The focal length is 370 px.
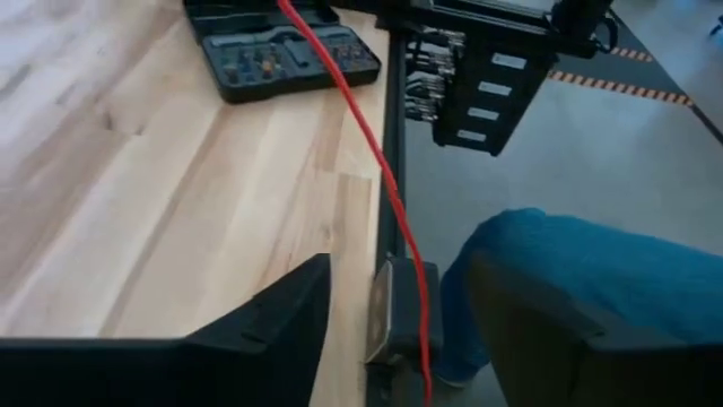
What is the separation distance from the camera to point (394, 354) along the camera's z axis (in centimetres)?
15.9

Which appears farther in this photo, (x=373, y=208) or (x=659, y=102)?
(x=659, y=102)

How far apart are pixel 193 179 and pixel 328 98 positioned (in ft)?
0.49

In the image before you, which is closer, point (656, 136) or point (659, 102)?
point (656, 136)

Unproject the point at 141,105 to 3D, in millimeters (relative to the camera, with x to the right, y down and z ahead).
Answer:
(-183, -83, 298)

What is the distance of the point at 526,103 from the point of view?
54.1 centimetres

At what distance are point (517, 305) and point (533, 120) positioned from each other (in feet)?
6.21

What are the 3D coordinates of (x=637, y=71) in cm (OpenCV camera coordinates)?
(173.0, -85.7, 229.2)

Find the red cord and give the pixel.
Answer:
(384, 170)

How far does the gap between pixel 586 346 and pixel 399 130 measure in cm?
29.2

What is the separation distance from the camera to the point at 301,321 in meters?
0.08

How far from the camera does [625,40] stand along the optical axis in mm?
2602

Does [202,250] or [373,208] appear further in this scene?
[373,208]

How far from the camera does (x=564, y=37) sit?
0.48m

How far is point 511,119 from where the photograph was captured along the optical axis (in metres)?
0.56

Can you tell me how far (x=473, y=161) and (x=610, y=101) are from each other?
1135 mm

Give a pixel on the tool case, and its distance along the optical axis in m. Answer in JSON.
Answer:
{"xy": [282, 51], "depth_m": 0.348}

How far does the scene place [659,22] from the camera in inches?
117.11

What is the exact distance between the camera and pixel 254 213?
0.25 meters
